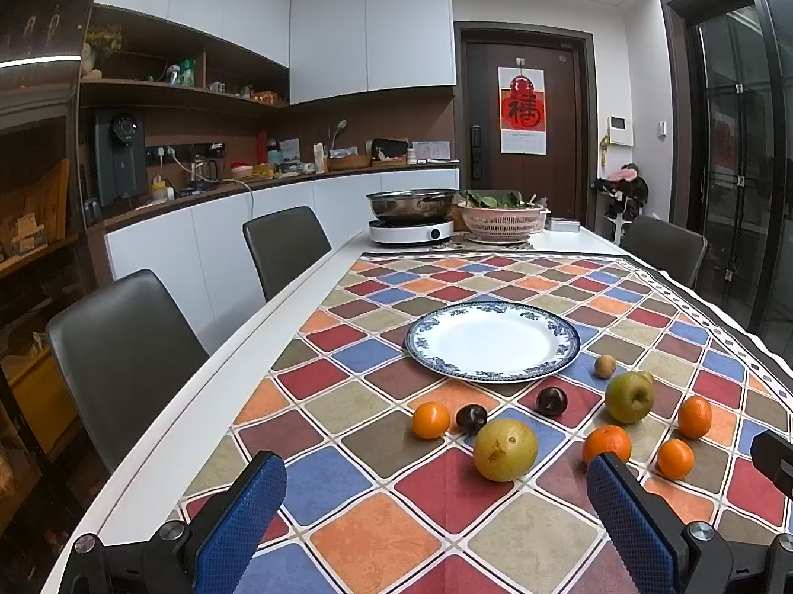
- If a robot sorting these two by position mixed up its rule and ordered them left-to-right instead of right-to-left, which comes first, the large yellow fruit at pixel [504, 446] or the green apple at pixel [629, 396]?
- the large yellow fruit
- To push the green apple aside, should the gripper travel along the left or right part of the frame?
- right
